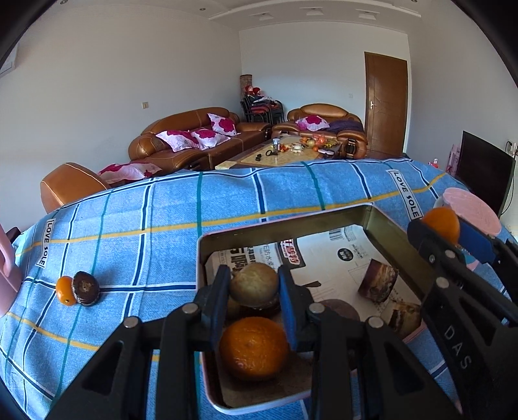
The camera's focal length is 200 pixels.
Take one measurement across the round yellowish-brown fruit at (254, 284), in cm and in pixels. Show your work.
True size: about 2.7 cm
Edges: (254, 309), (255, 261)
Size in the image = sqrt((255 - 254)^2 + (309 - 261)^2) = 48 px
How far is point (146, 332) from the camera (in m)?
0.064
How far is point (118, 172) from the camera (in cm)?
108.5
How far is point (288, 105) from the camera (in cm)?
351.7
